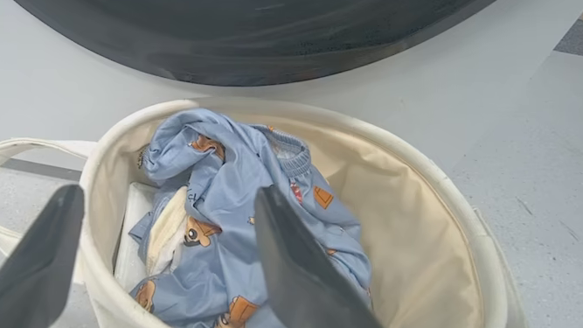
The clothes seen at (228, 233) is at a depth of 0.32 m.
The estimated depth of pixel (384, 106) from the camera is 0.45 m.
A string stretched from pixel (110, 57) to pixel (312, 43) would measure 0.17 m.
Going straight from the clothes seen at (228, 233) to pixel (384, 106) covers 0.22 m.
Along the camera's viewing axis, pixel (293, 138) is 0.36 m out.
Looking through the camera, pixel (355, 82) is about 0.43 m away.
